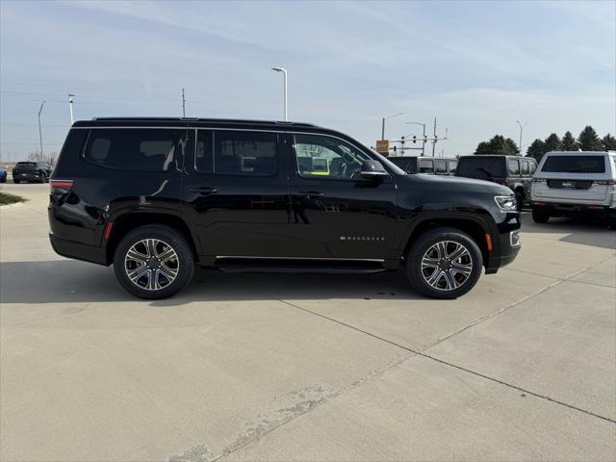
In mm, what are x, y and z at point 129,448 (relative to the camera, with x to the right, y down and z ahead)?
(-974, 1184, 2426)

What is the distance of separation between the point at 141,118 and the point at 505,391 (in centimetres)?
442

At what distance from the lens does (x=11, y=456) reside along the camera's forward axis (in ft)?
7.69

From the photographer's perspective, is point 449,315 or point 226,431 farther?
point 449,315

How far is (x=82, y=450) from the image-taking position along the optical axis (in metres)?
2.39

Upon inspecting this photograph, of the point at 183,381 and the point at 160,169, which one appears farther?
the point at 160,169

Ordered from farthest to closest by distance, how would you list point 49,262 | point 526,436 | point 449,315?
point 49,262, point 449,315, point 526,436

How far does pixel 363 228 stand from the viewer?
4.94m

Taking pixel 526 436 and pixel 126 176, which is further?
pixel 126 176

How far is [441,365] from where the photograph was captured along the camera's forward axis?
3.46 m

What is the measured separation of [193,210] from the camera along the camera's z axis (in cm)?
484

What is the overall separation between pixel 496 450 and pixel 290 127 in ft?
12.2

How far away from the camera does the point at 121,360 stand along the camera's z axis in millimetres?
3457

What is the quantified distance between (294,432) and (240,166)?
121 inches

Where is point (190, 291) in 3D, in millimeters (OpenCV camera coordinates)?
(-1411, 720, 5320)

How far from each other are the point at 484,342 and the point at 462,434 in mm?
1478

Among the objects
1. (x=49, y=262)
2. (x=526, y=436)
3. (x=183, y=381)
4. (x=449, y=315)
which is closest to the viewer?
(x=526, y=436)

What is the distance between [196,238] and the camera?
4.93m

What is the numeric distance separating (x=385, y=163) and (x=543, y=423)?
311 centimetres

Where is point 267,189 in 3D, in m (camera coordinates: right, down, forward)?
(-0.45, -0.46, 4.86)

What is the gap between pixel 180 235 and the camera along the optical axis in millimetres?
4926

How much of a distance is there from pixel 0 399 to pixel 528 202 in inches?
592

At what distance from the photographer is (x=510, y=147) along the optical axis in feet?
242
